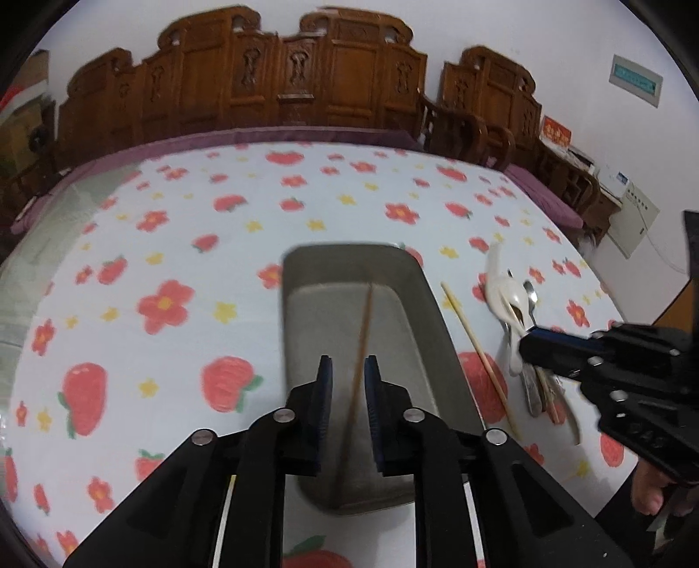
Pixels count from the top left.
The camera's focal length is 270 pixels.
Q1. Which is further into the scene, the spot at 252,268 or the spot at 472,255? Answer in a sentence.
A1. The spot at 472,255, it's more distant.

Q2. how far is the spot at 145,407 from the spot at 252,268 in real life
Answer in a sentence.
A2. The distance is about 0.183 metres.

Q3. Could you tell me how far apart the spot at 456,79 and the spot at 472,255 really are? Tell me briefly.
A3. Estimated: 1.250 metres.

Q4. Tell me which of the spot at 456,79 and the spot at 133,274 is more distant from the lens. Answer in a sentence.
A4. That's the spot at 456,79.

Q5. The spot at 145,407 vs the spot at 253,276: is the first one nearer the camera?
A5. yep

